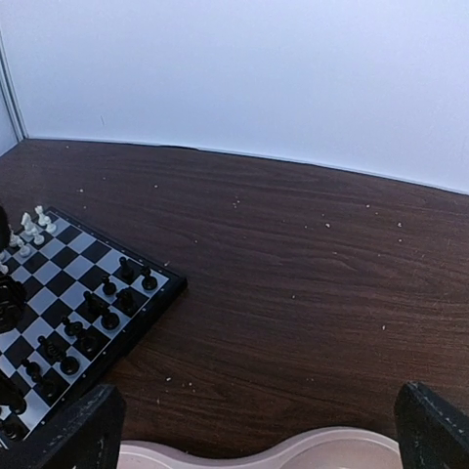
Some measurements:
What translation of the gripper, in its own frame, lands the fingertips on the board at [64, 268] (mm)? You'd move 239 mm to the left, 100 mm down and 252 mm forward.
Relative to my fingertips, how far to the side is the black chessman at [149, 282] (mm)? Probably 118 mm to the left.
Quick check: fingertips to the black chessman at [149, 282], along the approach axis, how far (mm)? Approximately 233 mm.
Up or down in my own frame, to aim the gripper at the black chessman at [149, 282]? Go down.
